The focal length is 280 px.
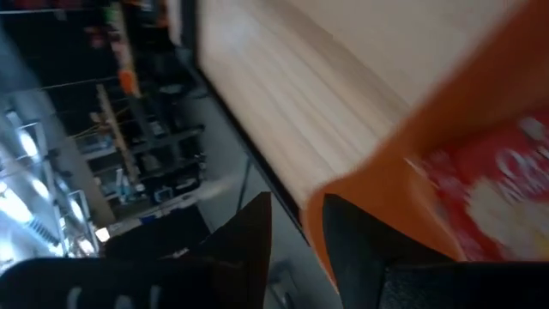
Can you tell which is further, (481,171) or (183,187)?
(183,187)

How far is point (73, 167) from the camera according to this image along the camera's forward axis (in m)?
4.399

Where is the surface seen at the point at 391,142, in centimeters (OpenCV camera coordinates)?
(7.9, -1.0, 18.9)

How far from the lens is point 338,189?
8.80 inches

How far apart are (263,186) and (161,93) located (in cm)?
158.8

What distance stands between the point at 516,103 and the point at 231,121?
482 mm

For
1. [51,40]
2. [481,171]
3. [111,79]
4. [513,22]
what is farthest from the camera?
[111,79]

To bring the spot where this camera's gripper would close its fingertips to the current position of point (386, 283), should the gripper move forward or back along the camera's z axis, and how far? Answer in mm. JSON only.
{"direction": "back", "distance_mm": 52}

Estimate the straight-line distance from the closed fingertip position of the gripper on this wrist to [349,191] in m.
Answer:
0.129

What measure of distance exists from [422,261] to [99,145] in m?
5.001

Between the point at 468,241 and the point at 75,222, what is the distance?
5.494 m

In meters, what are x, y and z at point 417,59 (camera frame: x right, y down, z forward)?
(0.116, -0.080, 0.227)

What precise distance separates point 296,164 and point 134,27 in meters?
3.011

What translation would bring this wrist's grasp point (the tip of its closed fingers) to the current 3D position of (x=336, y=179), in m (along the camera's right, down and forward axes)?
(0.037, -0.001, 0.109)

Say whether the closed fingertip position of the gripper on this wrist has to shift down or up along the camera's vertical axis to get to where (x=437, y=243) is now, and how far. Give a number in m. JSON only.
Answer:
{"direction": "down", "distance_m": 0.058}

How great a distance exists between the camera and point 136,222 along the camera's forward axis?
5.080 metres

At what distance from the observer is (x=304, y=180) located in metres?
0.434

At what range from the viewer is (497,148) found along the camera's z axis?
0.170 meters

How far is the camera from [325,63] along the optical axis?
0.317m

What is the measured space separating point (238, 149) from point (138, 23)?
1601mm

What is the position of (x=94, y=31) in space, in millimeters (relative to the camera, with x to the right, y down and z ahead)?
(-1787, -1238, 2703)

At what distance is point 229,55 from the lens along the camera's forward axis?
52.0cm

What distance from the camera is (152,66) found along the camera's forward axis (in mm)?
2923

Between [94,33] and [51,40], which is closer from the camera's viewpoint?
[94,33]

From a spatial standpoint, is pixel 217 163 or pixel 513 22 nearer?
pixel 513 22

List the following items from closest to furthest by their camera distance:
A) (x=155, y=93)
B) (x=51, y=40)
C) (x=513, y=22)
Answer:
(x=513, y=22) < (x=155, y=93) < (x=51, y=40)

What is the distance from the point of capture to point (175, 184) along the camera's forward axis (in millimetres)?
4438
